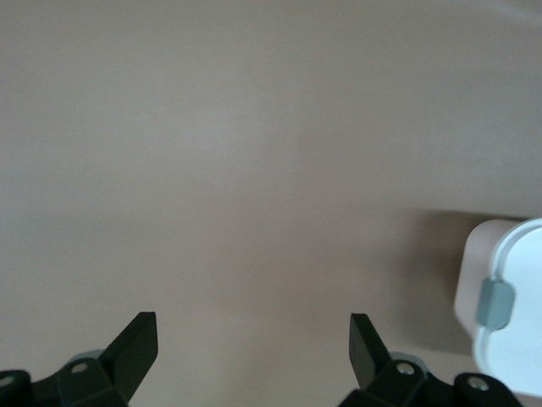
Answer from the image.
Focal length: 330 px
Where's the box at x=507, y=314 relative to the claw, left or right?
right

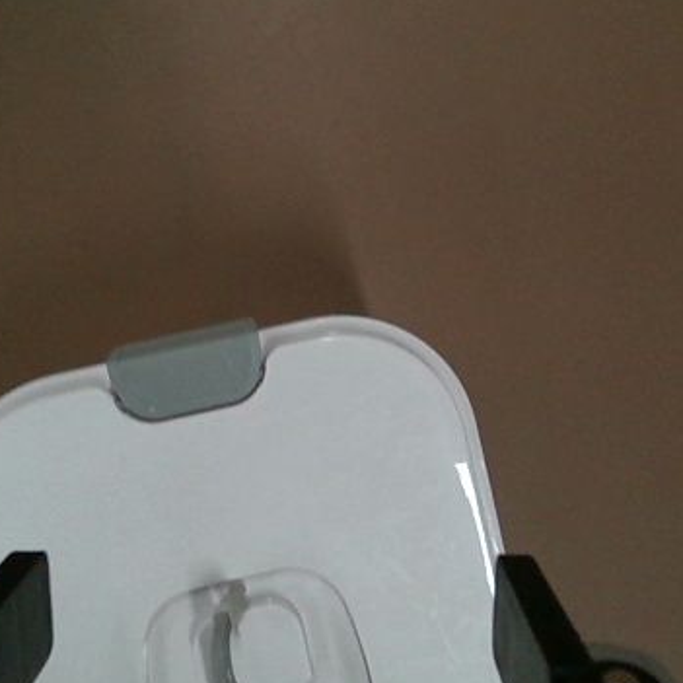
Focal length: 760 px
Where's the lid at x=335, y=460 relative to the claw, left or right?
right

